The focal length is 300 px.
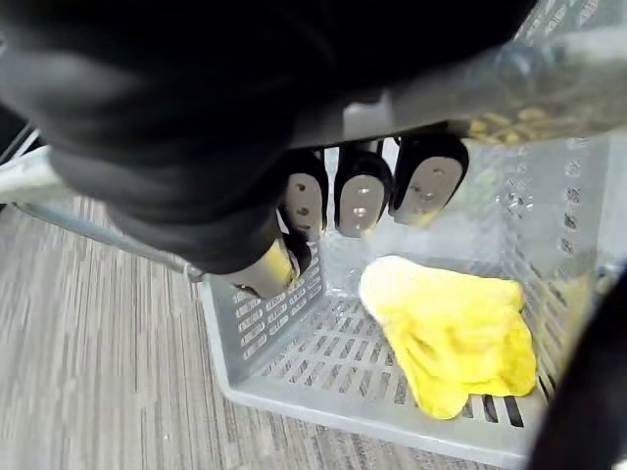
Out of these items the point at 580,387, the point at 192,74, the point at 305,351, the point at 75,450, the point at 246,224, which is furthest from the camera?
the point at 75,450

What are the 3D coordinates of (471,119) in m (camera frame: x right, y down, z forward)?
(0.037, -0.028, 0.065)

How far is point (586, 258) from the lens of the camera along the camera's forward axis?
16.7cm

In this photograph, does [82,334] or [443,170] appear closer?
[443,170]

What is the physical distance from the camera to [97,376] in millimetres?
871

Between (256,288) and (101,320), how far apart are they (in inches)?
44.46

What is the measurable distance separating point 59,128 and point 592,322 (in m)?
0.232

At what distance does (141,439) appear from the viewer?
28.38 inches

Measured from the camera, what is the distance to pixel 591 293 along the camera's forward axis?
16.2 cm

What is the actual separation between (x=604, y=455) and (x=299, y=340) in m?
0.231

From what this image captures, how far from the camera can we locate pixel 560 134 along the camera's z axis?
66mm

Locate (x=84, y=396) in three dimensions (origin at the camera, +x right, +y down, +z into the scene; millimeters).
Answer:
(-644, 437, 853)

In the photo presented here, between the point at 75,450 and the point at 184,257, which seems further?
the point at 75,450

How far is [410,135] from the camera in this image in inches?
3.17

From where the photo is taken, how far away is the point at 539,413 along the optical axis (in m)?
0.177

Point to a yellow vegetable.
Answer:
[456, 334]

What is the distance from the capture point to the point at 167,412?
0.730m

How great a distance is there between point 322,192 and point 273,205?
22mm
